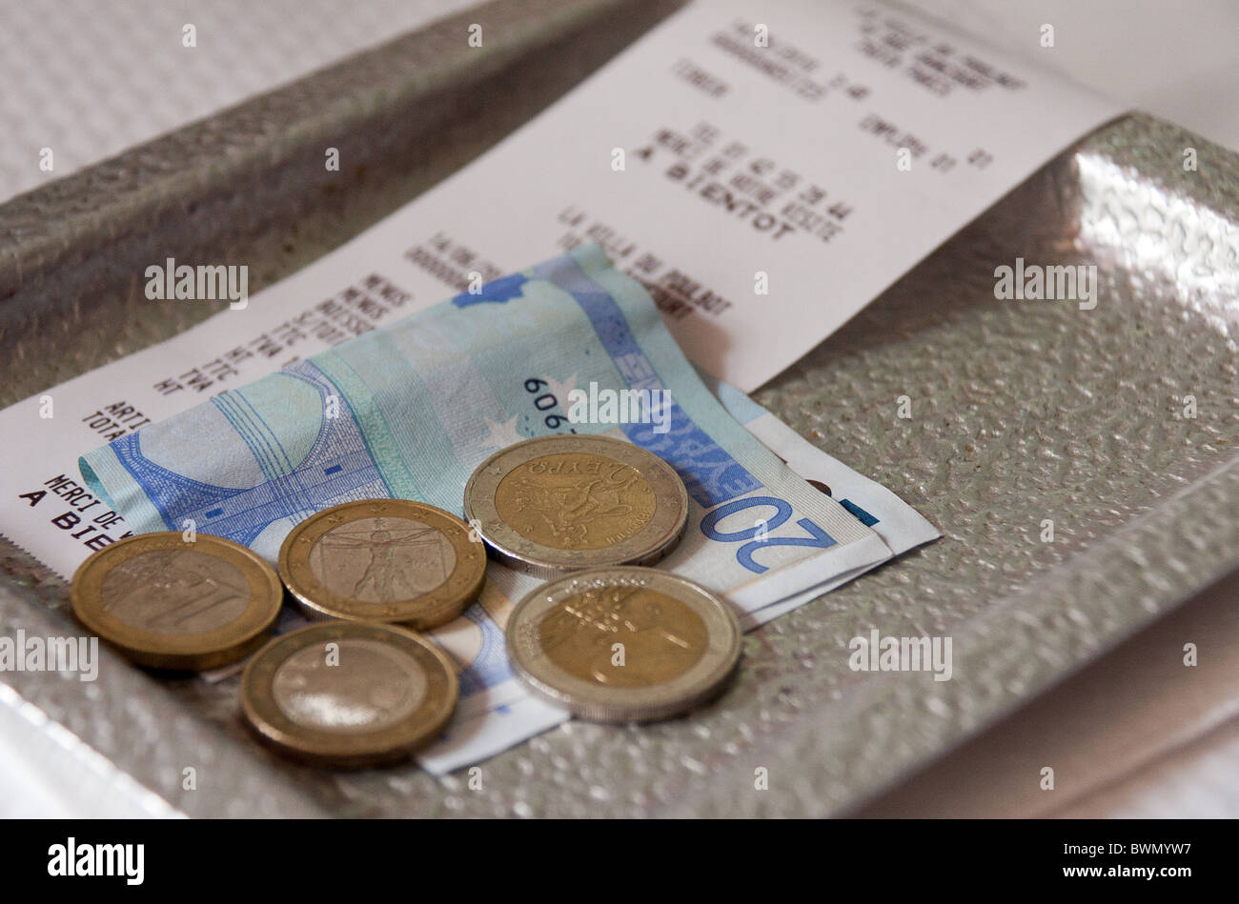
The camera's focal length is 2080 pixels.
The nearer to the camera, of the bimetallic coin seen at (624, 643) and the 20 euro banknote seen at (471, 413), is the bimetallic coin.
The distance between the lens and the surface at (1087, 699) is 23.1 centimeters.
In camera coordinates, the surface at (416, 554) has a depth of 23.5 centimeters.
In the real scene, the 20 euro banknote seen at (471, 413) and the bimetallic coin seen at (624, 643) are separated by 4.7 centimeters, point to point.
Comparing the surface at (664, 629) and the surface at (716, 441), the more distant object is the surface at (716, 441).
The distance separating the surface at (1087, 699) and the surface at (716, 441) is roughly 5.8 centimeters.
